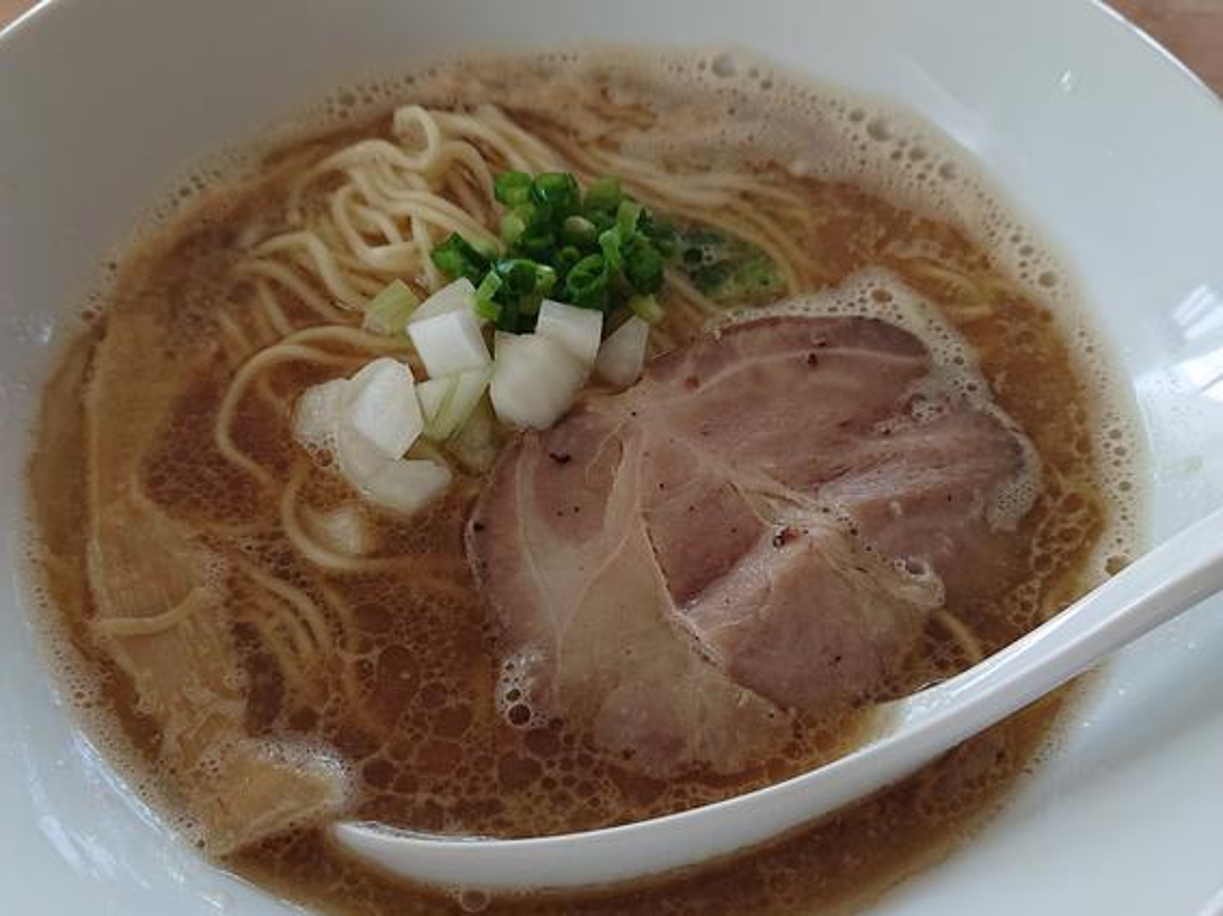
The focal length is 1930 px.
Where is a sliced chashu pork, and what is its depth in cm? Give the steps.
Location: (742, 539)
Edges: (504, 642), (1005, 422)
Size in pixels = sqrt((1005 - 504)**2 + (642 - 422)**2) = 547 px
True size ~ 8.0 cm
Distance from the camera = focal length * true size / size in pixels = 1930 * 8.0 / 547 = 28.2 cm
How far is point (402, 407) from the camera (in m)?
0.291
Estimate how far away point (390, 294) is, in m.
0.309
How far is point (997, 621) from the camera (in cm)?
27.8
